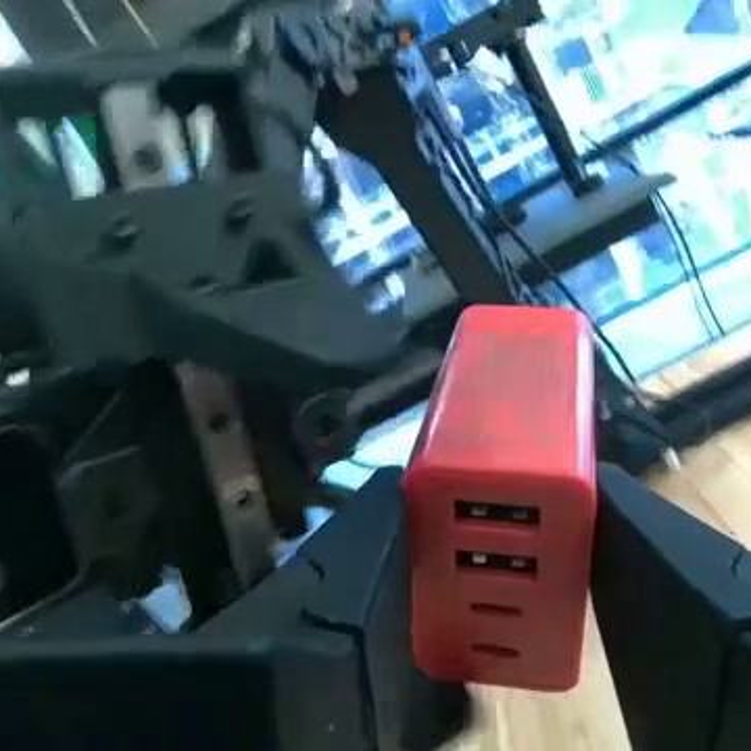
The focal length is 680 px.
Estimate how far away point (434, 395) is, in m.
0.104
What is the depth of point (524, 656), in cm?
10.0
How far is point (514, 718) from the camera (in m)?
0.374
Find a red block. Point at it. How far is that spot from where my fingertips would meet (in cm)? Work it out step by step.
Where the fingertips would meet: pixel (508, 489), depth ~ 10.9 cm
Red block: pixel (503, 439), depth ~ 9.3 cm
Ahead = object depth - fingertip depth = 9.3 - 10.9 = -1.6 cm
Right of the fingertips ~ -0.2 cm
Down from the fingertips ~ -1.0 cm
Distance = sqrt(ahead**2 + right**2 + down**2) = sqrt((-1.6)**2 + (-0.2)**2 + (-1.0)**2) = 1.9 cm
